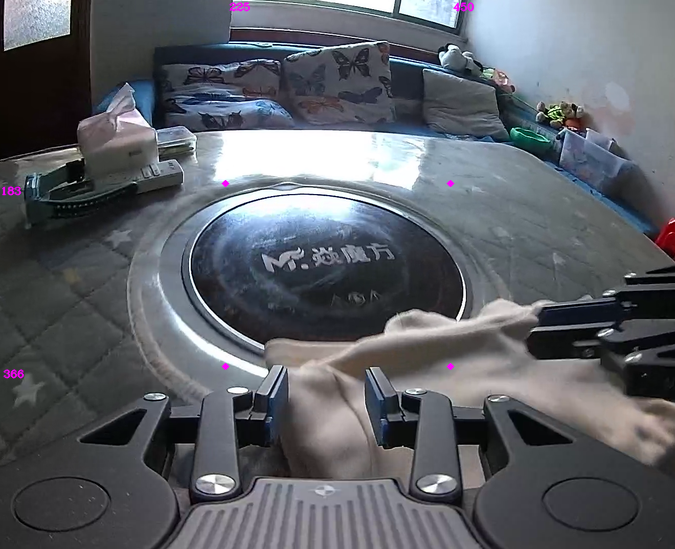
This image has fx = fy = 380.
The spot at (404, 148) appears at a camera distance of 58.4cm.
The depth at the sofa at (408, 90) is 213.0cm.
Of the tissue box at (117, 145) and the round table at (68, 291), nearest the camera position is the round table.
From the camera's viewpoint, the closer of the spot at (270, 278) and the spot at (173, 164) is the spot at (270, 278).
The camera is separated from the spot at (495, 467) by 7.2cm.
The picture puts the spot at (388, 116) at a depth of 201.2cm.
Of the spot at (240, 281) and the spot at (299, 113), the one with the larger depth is the spot at (299, 113).
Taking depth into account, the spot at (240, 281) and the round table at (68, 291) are 13.4cm apart.
